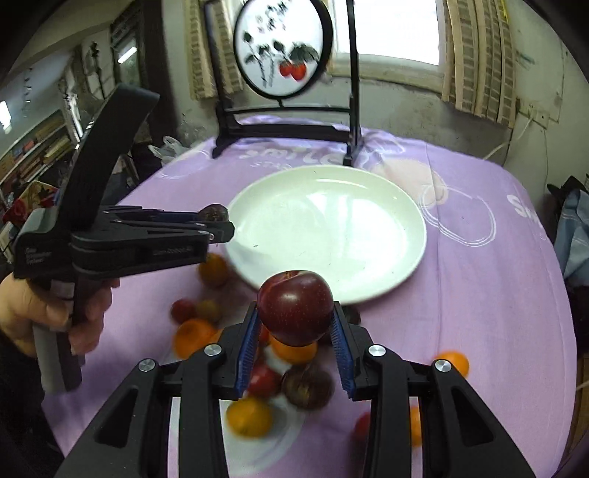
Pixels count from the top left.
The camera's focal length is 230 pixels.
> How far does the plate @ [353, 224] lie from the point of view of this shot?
29.6 cm
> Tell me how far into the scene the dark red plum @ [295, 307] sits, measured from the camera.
9.7 cm
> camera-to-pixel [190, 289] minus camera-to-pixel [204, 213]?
5.0 cm
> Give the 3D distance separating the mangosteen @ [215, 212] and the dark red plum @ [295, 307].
14.2 cm
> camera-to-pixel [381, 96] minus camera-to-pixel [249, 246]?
51.5 cm
